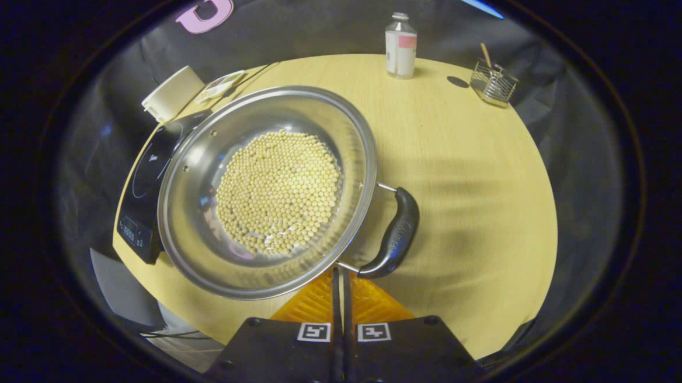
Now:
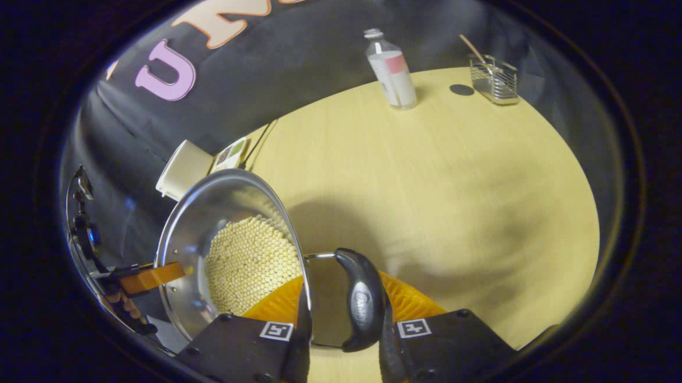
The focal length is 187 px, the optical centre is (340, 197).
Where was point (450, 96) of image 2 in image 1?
[444, 82]
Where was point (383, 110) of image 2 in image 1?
[378, 73]
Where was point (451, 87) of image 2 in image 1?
[448, 77]
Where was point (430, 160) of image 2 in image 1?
[404, 117]
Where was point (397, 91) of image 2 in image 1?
[398, 62]
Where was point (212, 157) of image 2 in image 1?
[204, 84]
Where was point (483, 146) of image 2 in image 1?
[457, 122]
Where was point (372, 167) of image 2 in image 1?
hidden
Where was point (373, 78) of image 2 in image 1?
[382, 48]
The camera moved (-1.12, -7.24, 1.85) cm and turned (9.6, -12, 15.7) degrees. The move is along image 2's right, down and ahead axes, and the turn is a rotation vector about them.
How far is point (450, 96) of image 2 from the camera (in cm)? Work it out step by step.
Same point in image 1: (444, 82)
Lens distortion: too large to triangulate
Estimated depth: about 29.0 cm
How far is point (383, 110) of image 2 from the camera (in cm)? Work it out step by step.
Same point in image 1: (378, 73)
Lens distortion: too large to triangulate
Estimated depth: about 34.8 cm
